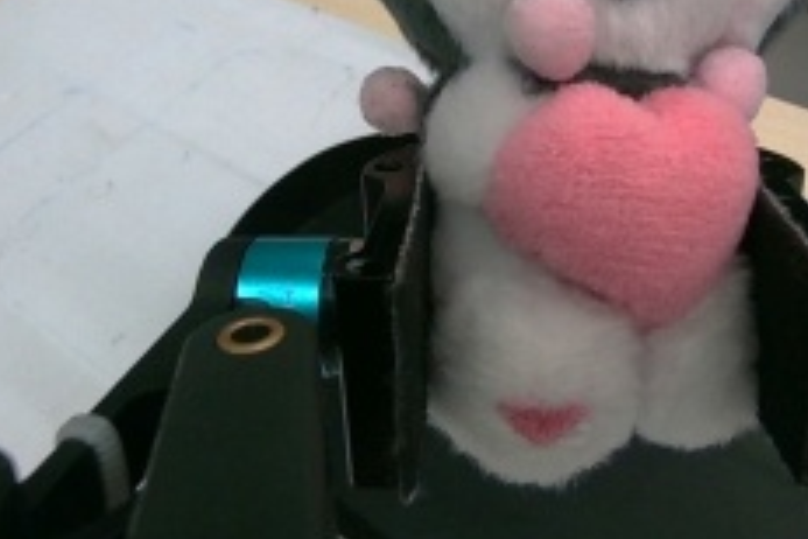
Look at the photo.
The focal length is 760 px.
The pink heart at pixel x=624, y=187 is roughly 1.1 in across.
